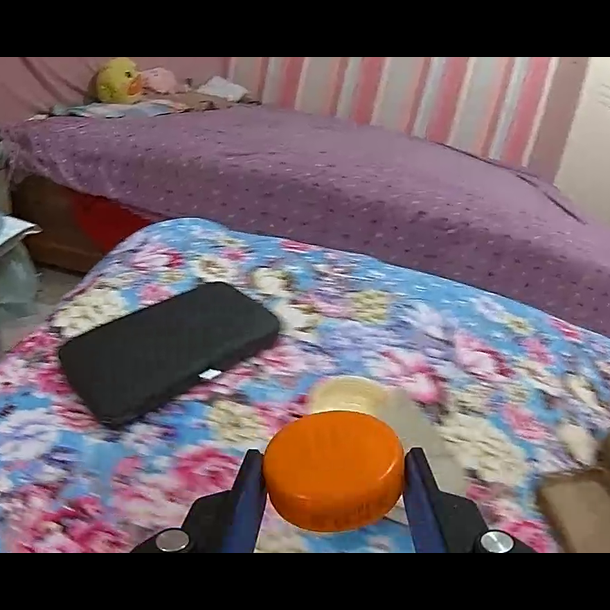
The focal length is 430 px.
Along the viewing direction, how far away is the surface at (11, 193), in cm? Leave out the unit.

112.8

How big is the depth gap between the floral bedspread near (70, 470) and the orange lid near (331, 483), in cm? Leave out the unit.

8.7

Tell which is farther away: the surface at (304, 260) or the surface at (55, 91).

surface at (55, 91)

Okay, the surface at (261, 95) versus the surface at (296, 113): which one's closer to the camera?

surface at (296, 113)

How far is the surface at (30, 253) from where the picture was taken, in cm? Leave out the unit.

121.2

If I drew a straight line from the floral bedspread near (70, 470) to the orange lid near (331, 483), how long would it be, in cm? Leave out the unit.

16.2

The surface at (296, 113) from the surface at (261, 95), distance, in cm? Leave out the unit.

73.0

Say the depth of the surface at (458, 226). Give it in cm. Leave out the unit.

91.6

